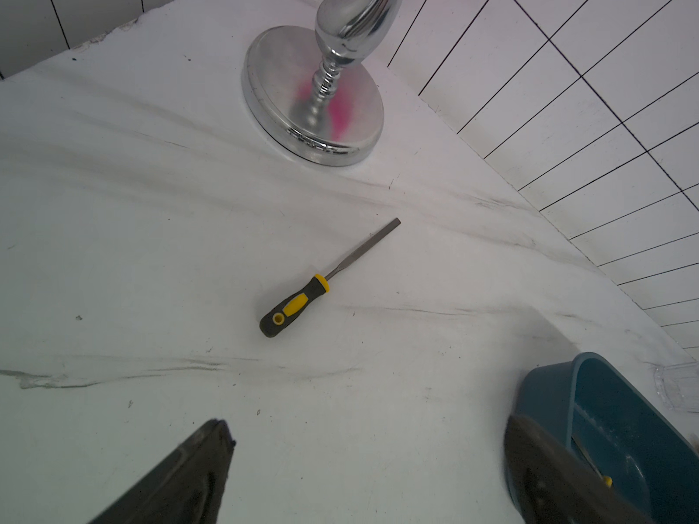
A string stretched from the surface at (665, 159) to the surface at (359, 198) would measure 393 mm.
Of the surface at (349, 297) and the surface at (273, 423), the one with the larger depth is the surface at (349, 297).
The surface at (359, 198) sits 303 mm from the camera.
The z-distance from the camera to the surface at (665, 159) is 358 mm.
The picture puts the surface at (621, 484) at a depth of 329 mm.
